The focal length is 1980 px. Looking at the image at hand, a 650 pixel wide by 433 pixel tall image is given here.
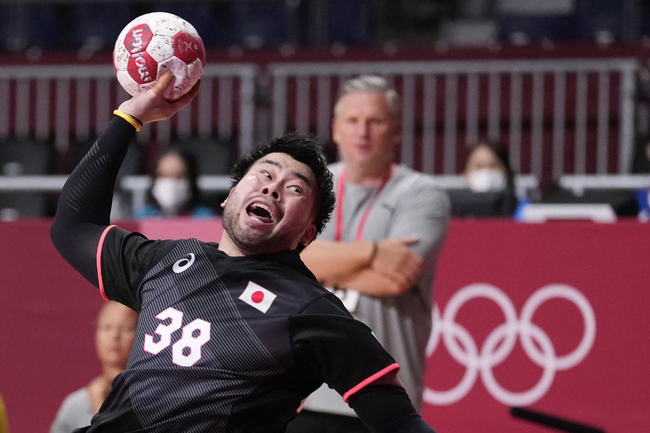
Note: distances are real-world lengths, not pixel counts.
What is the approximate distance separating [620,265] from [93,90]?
462 inches

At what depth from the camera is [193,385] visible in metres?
5.39

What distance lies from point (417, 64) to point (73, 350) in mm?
9262

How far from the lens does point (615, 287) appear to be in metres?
10.6

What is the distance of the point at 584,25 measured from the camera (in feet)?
71.5

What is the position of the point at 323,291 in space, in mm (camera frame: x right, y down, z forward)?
(-4, 211, 5609)

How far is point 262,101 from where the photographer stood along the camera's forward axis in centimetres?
1991

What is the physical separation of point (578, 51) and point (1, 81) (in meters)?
6.44

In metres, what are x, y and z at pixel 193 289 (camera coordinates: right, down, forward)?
(-0.38, 0.21, 5.68)

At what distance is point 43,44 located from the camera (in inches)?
939

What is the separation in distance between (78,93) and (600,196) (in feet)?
30.4

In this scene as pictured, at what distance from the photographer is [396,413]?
16.4ft

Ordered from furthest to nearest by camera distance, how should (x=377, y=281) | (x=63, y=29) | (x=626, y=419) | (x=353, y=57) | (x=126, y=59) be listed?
(x=63, y=29)
(x=353, y=57)
(x=626, y=419)
(x=377, y=281)
(x=126, y=59)

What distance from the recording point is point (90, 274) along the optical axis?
6.00m

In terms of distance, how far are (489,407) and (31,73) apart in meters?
11.5

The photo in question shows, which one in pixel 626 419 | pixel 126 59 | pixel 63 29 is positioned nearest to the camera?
pixel 126 59

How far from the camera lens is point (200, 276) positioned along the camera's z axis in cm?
573

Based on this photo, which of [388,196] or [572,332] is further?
[572,332]

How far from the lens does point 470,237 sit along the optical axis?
435 inches

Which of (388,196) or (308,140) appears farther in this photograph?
(388,196)

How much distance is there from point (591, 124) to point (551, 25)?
2.54m

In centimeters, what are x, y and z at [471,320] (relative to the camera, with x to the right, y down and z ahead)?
(80, 57, 1081)

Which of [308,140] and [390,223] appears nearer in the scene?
[308,140]
